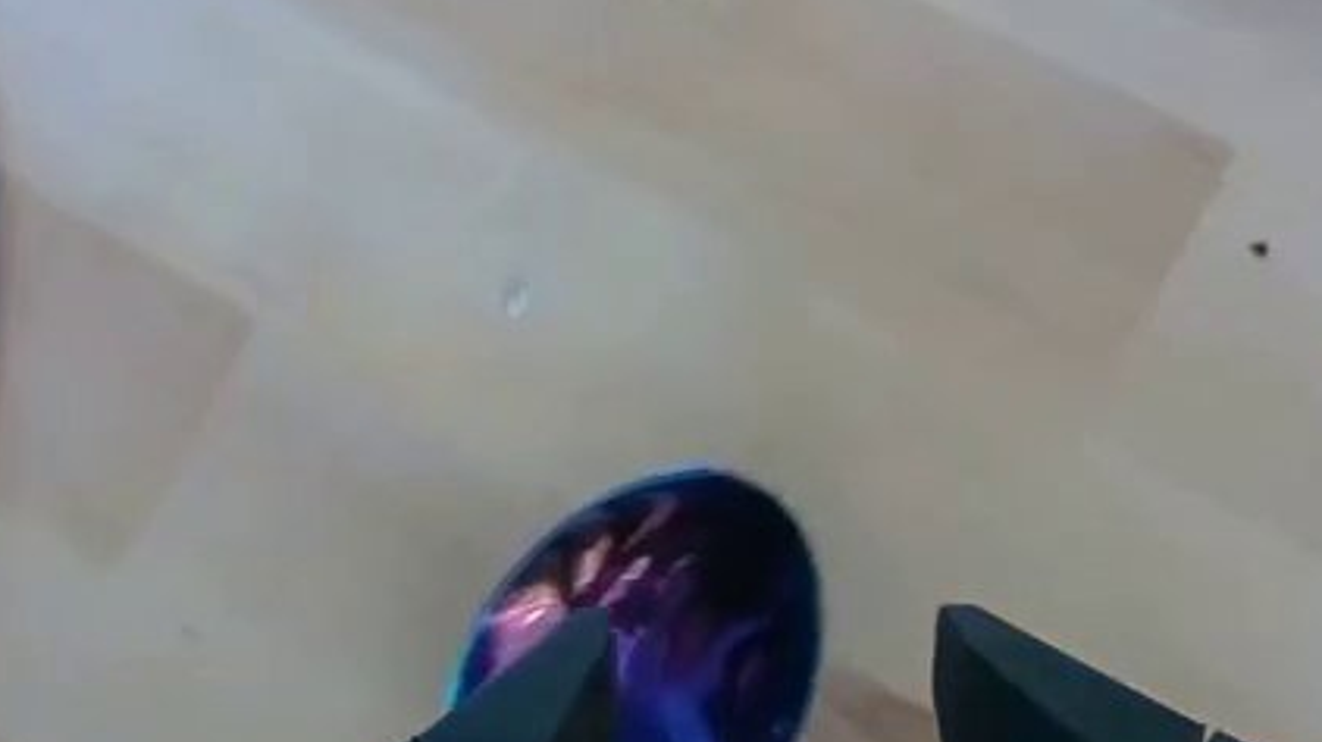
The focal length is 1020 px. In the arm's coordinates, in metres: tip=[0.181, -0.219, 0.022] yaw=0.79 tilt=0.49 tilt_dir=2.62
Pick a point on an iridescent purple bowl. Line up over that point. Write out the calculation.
Iridescent purple bowl: at (684, 555)
Going straight down, the gripper lands at: (807, 649)
Gap right in the image ≈ -0.015 m
Gap up in the image ≈ 0.012 m
Image right, in the arm's axes = (cos(yaw), sin(yaw)) = (cos(0.79), sin(0.79)) = (0.704, 0.710)
Image up, in the arm's axes = (-sin(yaw), cos(yaw)) = (-0.710, 0.704)
Move = gap right × image right + gap up × image up = -0.015 × (0.704, 0.710) + 0.012 × (-0.710, 0.704) = (-0.019, -0.002) m
Target = tip + move = (0.181, -0.219) + (-0.019, -0.002) = (0.162, -0.221) m
Length of the move = √((-0.019)² + (-0.002)²) = 0.019 m
Lined up before moving (within 0.02 m)? 0.019 < 0.02, so yes
